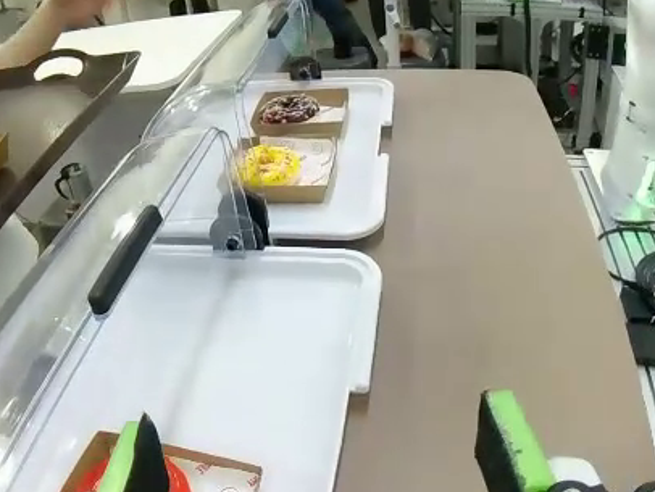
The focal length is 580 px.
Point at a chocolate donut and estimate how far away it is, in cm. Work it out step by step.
Position in the image: (287, 110)
Edges: (263, 108), (320, 108)
Apparent size = 320 - 263 = 57 px
Physical size: about 8.7 cm
Distance from the camera = focal length * physical size / apparent size = 580 * 8.7 / 57 = 88.5 cm
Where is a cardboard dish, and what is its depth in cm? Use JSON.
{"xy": [326, 123], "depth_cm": 83.0}
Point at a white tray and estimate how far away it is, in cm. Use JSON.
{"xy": [191, 349], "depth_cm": 54.4}
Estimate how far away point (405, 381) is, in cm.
49.2
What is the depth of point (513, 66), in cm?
250.3
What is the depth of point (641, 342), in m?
0.630
